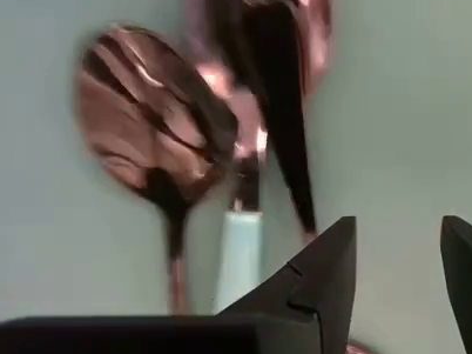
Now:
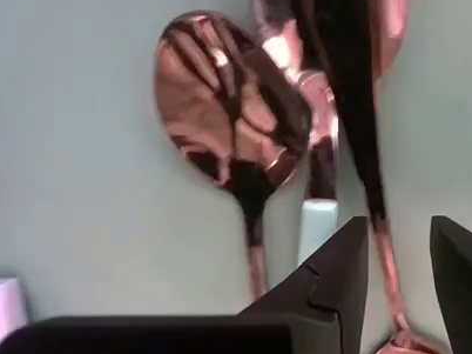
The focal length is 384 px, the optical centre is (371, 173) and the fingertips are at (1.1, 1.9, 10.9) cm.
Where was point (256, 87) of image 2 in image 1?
[180, 100]
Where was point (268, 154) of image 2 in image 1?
[191, 165]
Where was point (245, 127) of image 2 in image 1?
[168, 139]
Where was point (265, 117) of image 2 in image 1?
[189, 129]
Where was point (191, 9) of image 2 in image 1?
[117, 22]
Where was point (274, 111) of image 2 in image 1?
[198, 123]
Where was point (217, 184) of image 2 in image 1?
[139, 193]
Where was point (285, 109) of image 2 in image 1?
[210, 123]
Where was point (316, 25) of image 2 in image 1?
[247, 51]
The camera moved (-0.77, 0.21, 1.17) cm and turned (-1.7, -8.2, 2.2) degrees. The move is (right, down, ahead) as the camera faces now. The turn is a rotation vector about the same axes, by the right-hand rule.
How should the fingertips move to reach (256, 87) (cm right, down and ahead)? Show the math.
In image 1: (180, 100)
Lens distortion: small
Without the rotation = (180, 100) rotated by (1.7, 8.2, -2.2) degrees = (241, 99)
Shift in x = 241 - 256 = -15 px
Pixels from centre = 241 - 371 = -130 px
Depth = (focal length * move right - pixels from centre * move ahead) / shift = (384 * (-0.77) - (-130) * 1.17) / (-15) = (-295.68 - (-152.1)) / (-15) = -143.58 / (-15) = 9.6 cm
Right of the camera = (x - centre x) * depth / focal length = (256 - 371) * 9.6 / 384 = -2.9 cm
Down from the camera = (y - centre y) * depth / focal length = (87 - 173) * 9.6 / 384 = -2.1 cm
Offset = (right, down, depth) - fingertips = (-2.9, -2.1, 9.6) - (1.1, 1.9, 10.9) = (-4.0, -4.0, -1.3) cm
Would the fingertips close on that exact spot? no
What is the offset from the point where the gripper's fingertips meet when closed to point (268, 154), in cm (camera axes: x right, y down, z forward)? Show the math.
In image 1: (191, 165)
Lens distortion: small
Without the rotation = (191, 165) rotated by (1.7, 8.2, -2.2) degrees = (254, 160)
Shift in x = 254 - 268 = -14 px
Pixels from centre = 254 - 371 = -117 px
Depth = (focal length * move right - pixels from centre * move ahead) / shift = (384 * (-0.77) - (-117) * 1.17) / (-14) = (-295.68 - (-136.89)) / (-14) = -158.79 / (-14) = 11.3 cm
Right of the camera = (x - centre x) * depth / focal length = (268 - 371) * 11.3 / 384 = -3.0 cm
Down from the camera = (y - centre y) * depth / focal length = (154 - 173) * 11.3 / 384 = -0.6 cm
Offset = (right, down, depth) - fingertips = (-3.0, -0.6, 11.3) - (1.1, 1.9, 10.9) = (-4.1, -2.5, 0.4) cm
Would the fingertips close on that exact spot? no
